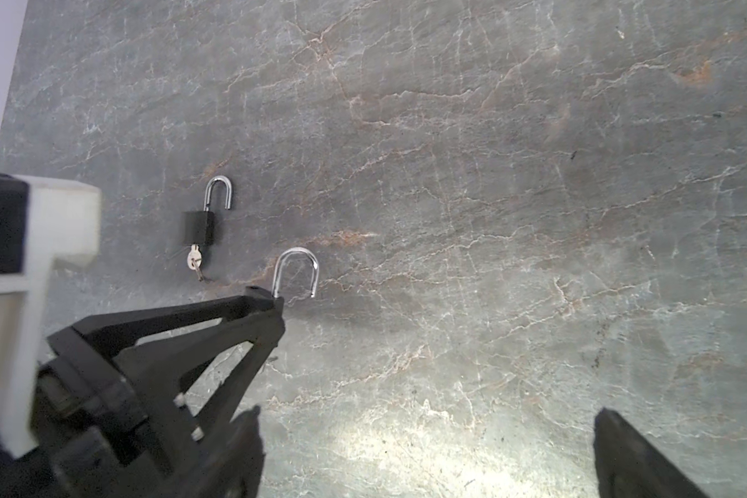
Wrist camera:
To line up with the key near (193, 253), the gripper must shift left.
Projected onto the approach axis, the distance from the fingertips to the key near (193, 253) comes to 22.3 centimetres.
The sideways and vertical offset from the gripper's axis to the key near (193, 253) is 20.3 centimetres left and 8.6 centimetres down.
